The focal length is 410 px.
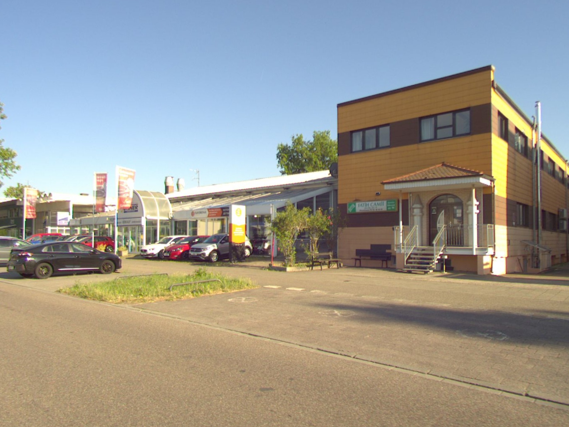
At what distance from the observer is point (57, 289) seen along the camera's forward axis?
1168cm

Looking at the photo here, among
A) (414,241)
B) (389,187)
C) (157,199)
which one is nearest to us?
(414,241)

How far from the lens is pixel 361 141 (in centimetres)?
2282

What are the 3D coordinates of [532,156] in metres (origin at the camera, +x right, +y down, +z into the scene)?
(14.82, -3.30, 24.97)

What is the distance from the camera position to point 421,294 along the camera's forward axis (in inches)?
402

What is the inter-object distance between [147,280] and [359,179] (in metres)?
13.6

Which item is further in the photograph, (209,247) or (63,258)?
(209,247)

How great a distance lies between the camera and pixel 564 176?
3560cm

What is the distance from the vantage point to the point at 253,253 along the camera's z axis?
84.9 feet

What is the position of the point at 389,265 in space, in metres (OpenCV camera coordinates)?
(5.01, 2.42, 19.64)

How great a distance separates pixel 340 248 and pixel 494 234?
26.1 ft

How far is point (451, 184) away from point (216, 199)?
19549 mm

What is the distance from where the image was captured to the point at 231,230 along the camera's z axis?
2320cm

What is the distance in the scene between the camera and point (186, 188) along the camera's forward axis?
159ft

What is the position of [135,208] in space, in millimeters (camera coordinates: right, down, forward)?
(-11400, -376, 31750)

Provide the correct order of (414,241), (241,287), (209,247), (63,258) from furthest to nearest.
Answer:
(209,247)
(414,241)
(63,258)
(241,287)

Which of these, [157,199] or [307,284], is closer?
[307,284]

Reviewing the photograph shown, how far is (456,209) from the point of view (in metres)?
19.6

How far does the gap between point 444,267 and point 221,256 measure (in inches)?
514

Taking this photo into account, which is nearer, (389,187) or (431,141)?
(431,141)

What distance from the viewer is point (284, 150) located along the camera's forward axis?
252ft

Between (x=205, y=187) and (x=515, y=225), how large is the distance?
3041 cm

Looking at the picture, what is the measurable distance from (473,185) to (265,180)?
21507 mm
